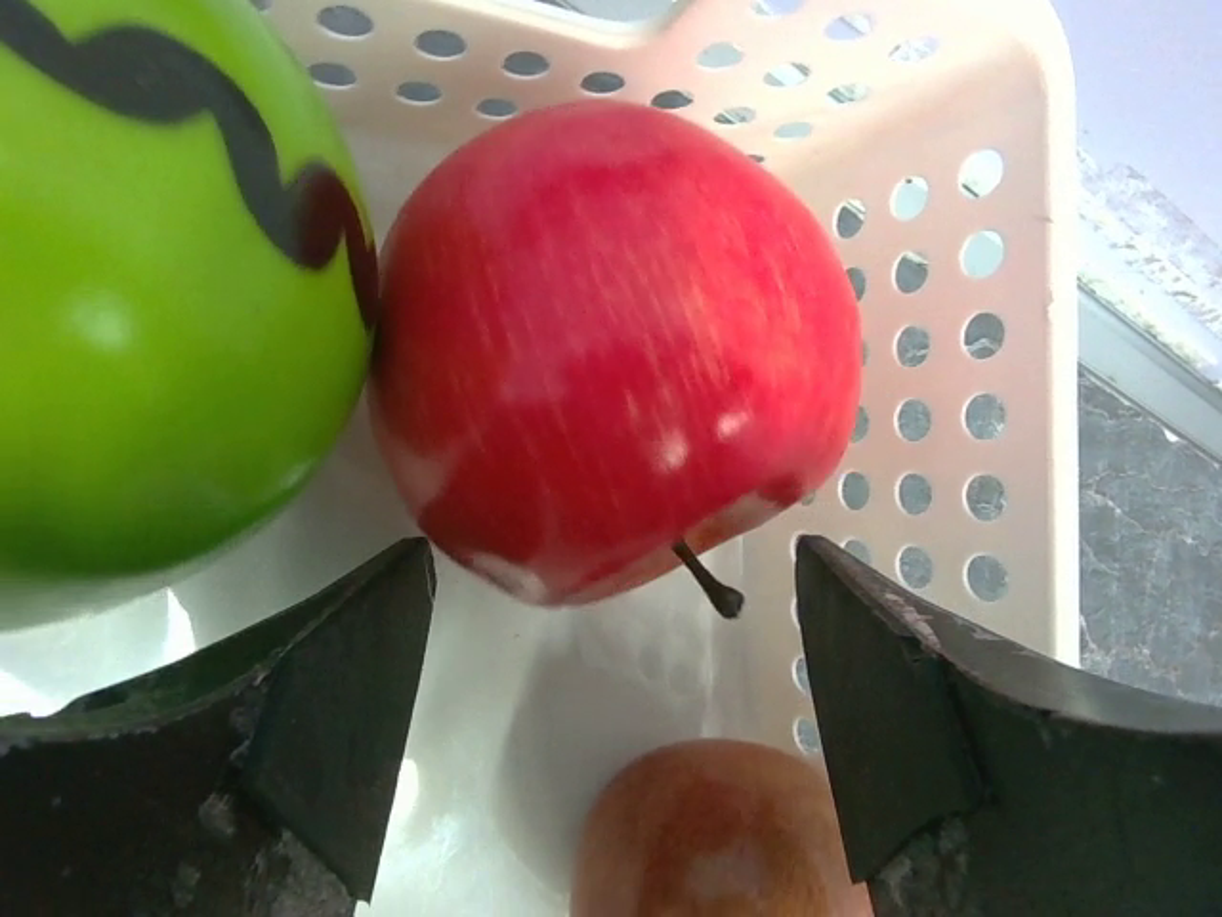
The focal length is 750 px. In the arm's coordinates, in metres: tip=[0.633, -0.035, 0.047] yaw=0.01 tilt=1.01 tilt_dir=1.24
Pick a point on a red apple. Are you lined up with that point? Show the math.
Red apple: pixel (617, 354)
Spot straight below the gripper: (563, 546)
Gap right in the picture ≈ -0.027 m (as if seen from straight overhead; perspective puts the point's pixel right of the landing spot)
Gap up in the picture ≈ 0.029 m
Picture right, in the arm's axes = (cos(yaw), sin(yaw)) = (cos(0.01), sin(0.01)) = (1.000, 0.010)
Picture up, in the arm's axes = (-sin(yaw), cos(yaw)) = (-0.010, 1.000)
Move = gap right × picture right + gap up × picture up = -0.027 × (1.000, 0.010) + 0.029 × (-0.010, 1.000) = (-0.027, 0.029) m
Goal = tip + move = (0.633, -0.035) + (-0.027, 0.029) = (0.606, -0.006) m
Length of the move = √((-0.027)² + 0.029²) = 0.040 m
Lined up (within 0.02 m)? 0.040 ≥ 0.02, so no
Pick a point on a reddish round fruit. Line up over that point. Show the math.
Reddish round fruit: pixel (711, 826)
Spot straight below the gripper: (563, 546)
Gap right in the picture ≈ 0.012 m
Gap up in the picture ≈ -0.049 m
Picture right, in the arm's axes = (cos(yaw), sin(yaw)) = (cos(0.01), sin(0.01)) = (1.000, 0.010)
Picture up, in the arm's axes = (-sin(yaw), cos(yaw)) = (-0.010, 1.000)
Move = gap right × picture right + gap up × picture up = 0.012 × (1.000, 0.010) + (-0.049) × (-0.010, 1.000) = (0.012, -0.049) m
Goal = tip + move = (0.633, -0.035) + (0.012, -0.049) = (0.645, -0.084) m
Length of the move = √(0.012² + (-0.049)²) = 0.050 m
Lined up before moving (within 0.02 m)? 0.050 ≥ 0.02, so no
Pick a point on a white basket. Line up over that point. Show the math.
White basket: pixel (541, 702)
Spot straight below the gripper: (563, 546)
Gap right in the picture ≈ -0.005 m
Gap up in the picture ≈ -0.034 m
Picture right, in the arm's axes = (cos(yaw), sin(yaw)) = (cos(0.01), sin(0.01)) = (1.000, 0.010)
Picture up, in the arm's axes = (-sin(yaw), cos(yaw)) = (-0.010, 1.000)
Move = gap right × picture right + gap up × picture up = -0.005 × (1.000, 0.010) + (-0.034) × (-0.010, 1.000) = (-0.005, -0.034) m
Goal = tip + move = (0.633, -0.035) + (-0.005, -0.034) = (0.628, -0.069) m
Length of the move = √((-0.005)² + (-0.034)²) = 0.034 m
Lined up before moving (within 0.02 m)? 0.034 ≥ 0.02, so no
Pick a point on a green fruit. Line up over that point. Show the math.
Green fruit: pixel (184, 333)
Spot straight below the gripper: (563, 546)
Gap right in the picture ≈ -0.073 m
Gap up in the picture ≈ 0.028 m
Picture right, in the arm's axes = (cos(yaw), sin(yaw)) = (cos(0.01), sin(0.01)) = (1.000, 0.010)
Picture up, in the arm's axes = (-sin(yaw), cos(yaw)) = (-0.010, 1.000)
Move = gap right × picture right + gap up × picture up = -0.073 × (1.000, 0.010) + 0.028 × (-0.010, 1.000) = (-0.073, 0.027) m
Goal = tip + move = (0.633, -0.035) + (-0.073, 0.027) = (0.560, -0.008) m
Length of the move = √((-0.073)² + 0.027²) = 0.078 m
Lined up before moving (within 0.02 m)? 0.078 ≥ 0.02, so no
